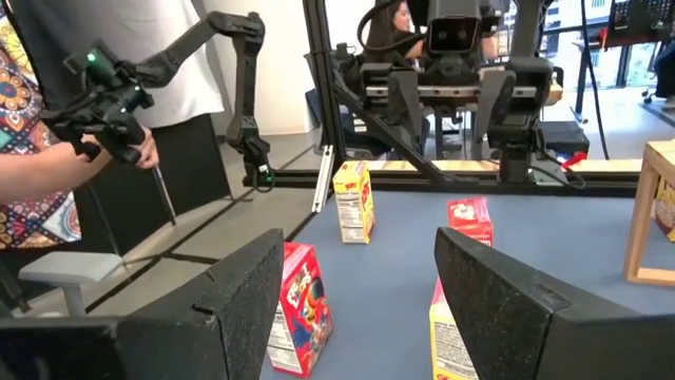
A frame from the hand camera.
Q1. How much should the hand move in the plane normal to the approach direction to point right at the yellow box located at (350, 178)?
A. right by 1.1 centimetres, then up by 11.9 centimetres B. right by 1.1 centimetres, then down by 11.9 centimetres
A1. B. right by 1.1 centimetres, then down by 11.9 centimetres

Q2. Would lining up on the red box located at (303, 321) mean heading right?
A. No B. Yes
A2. A. No

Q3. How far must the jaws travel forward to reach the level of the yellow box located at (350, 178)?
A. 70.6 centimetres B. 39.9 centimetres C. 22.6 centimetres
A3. B. 39.9 centimetres

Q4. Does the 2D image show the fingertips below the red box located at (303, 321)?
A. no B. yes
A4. A. no

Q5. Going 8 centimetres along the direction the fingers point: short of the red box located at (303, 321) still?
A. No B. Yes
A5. B. Yes

